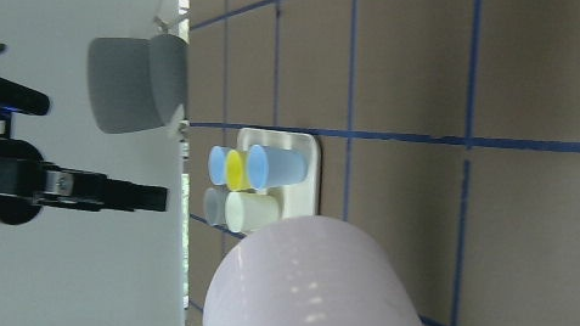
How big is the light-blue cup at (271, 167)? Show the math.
Physical size ≈ 10.6 cm
Endpoints: (247, 167), (307, 167)
Apparent size = 307 − 247 = 60 px
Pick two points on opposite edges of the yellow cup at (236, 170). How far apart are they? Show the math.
Physical size ≈ 7.4 cm
Endpoints: (234, 149), (238, 189)
Apparent size = √((238 − 234)² + (189 − 149)²) = 40 px
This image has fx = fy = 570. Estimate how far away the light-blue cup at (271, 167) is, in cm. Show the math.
Depth = focal length × physical size / apparent size = 570 × 10.6 / 60 = 100.7 cm
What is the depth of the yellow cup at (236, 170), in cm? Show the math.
Depth = focal length × physical size / apparent size = 570 × 7.4 / 40 = 105.5 cm
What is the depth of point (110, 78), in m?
2.063
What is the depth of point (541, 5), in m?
0.576
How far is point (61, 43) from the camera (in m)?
2.123
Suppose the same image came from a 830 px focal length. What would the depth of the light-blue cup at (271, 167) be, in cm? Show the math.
Depth = focal length × physical size / apparent size = 830 × 10.6 / 60 = 146.6 cm
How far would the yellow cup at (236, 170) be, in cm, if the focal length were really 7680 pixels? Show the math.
Depth = focal length × physical size / apparent size = 7680 × 7.4 / 40 = 1420.8 cm
